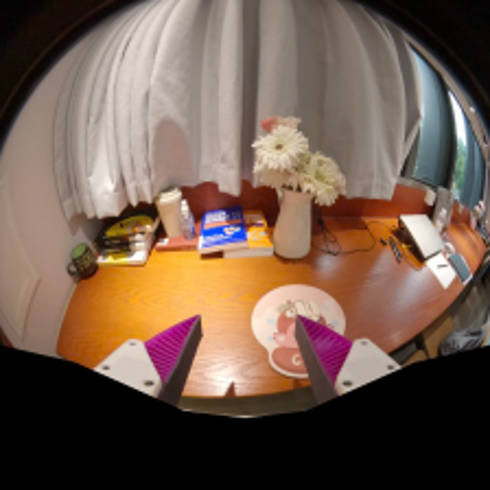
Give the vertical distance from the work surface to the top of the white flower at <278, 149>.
36.3 cm.
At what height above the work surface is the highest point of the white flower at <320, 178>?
30.2 cm.
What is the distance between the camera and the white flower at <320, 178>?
39.2 cm.
